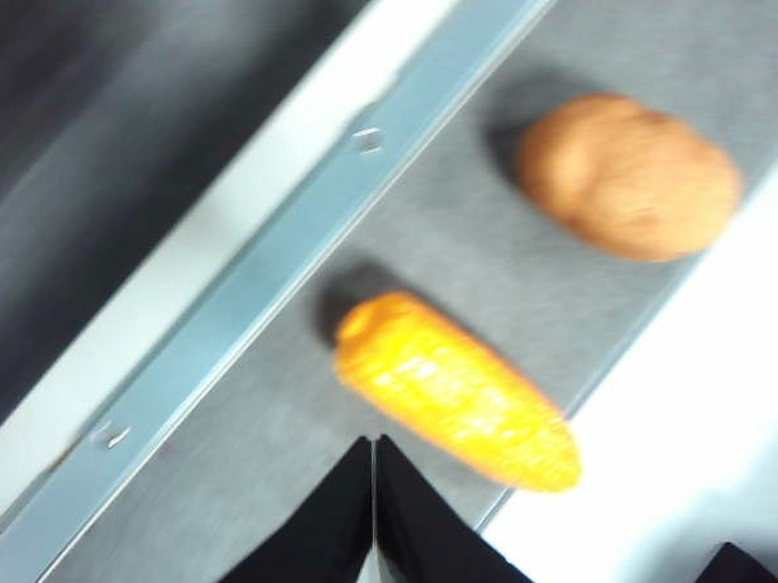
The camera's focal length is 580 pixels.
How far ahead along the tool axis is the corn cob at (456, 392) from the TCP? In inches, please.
3.7 inches
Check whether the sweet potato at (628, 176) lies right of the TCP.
Yes
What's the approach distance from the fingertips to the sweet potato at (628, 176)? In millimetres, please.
116 millimetres
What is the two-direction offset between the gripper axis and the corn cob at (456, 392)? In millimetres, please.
30 millimetres to the right, 38 millimetres down
